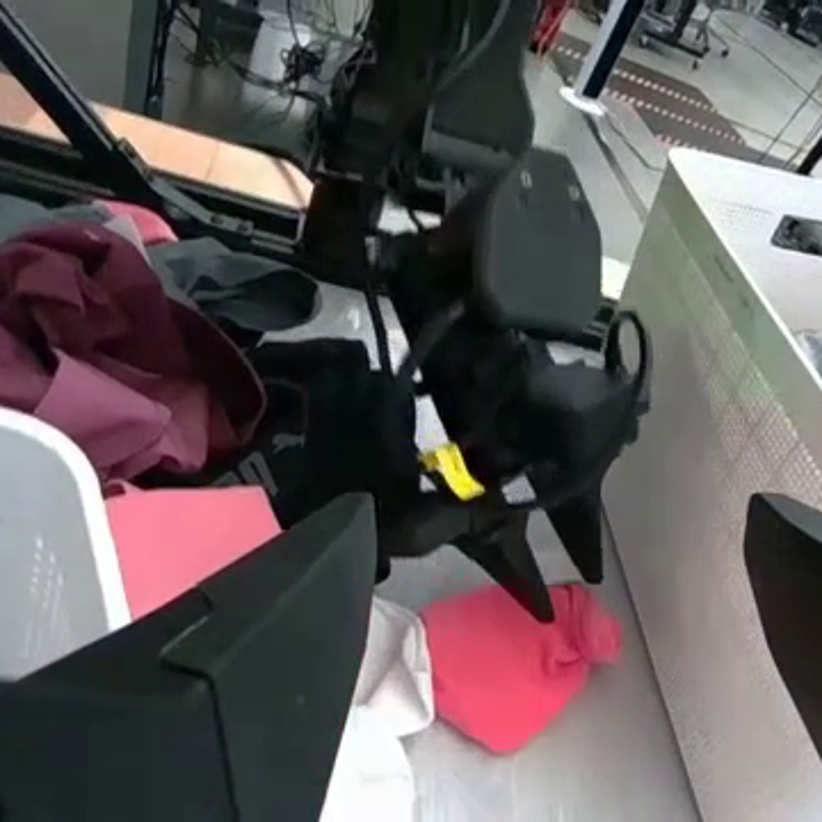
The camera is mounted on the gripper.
Q: Check the distance from my fingertips to the white garment located at (371, 786). Reply in plain English.
A: 28 cm in a straight line.
Q: Distance between end-effector fingertips and the pink garment located at (508, 661)? Reply in plain English.
A: The gap is 31 cm.
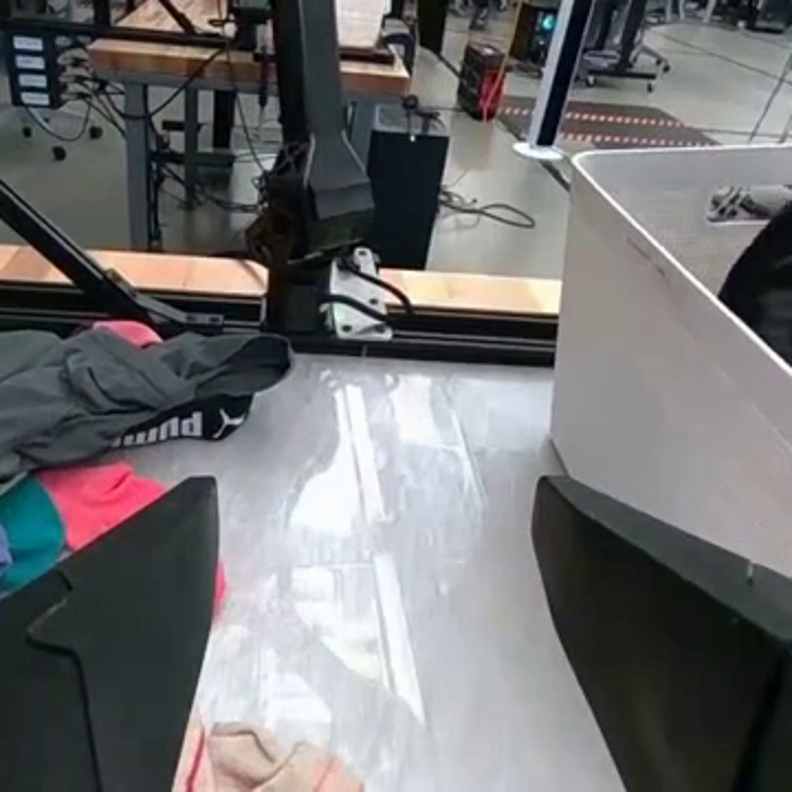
Q: Check the distance from my fingertips to the grey garment located at (31, 397). Reply in plain English.
A: 41 cm in a straight line.
Q: Distance between end-effector fingertips and the pink garment located at (100, 493)? Reply in plain English.
A: The gap is 38 cm.
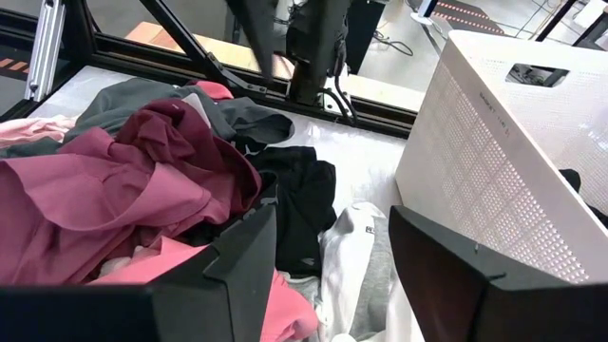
Q: Check the distance from my fingertips to the black garment located at (307, 175). Reply in plain English.
A: 27 cm in a straight line.
Q: Distance between end-effector fingertips and the pink garment located at (20, 129)? Reply in plain English.
A: The gap is 35 cm.
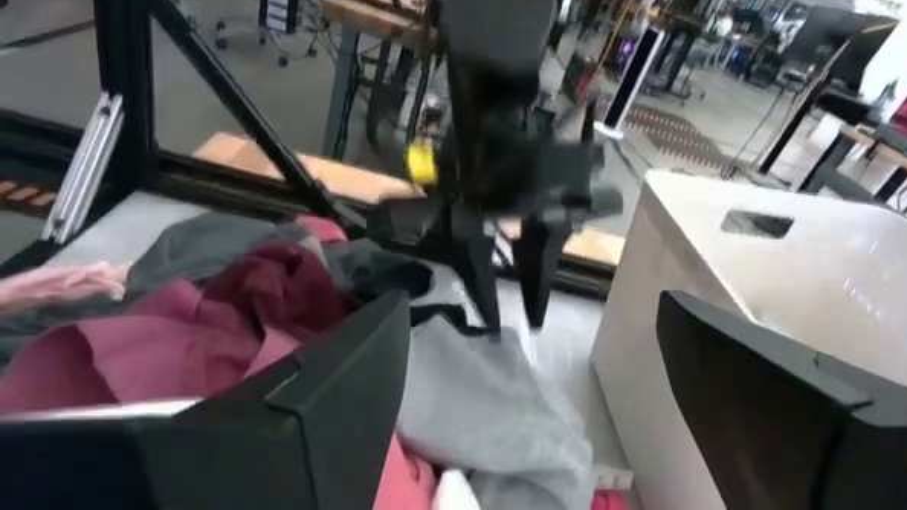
Q: Check the distance from my fingertips to the pink garment located at (41, 286). Reply in plain English.
A: 39 cm in a straight line.
